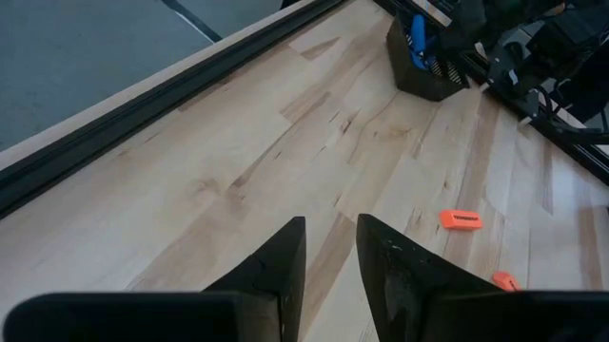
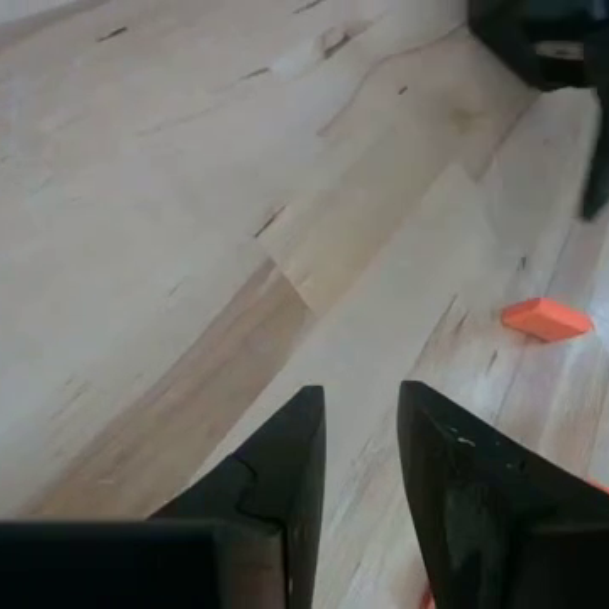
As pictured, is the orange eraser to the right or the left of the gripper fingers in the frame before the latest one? right
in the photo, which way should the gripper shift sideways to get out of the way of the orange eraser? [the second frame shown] left
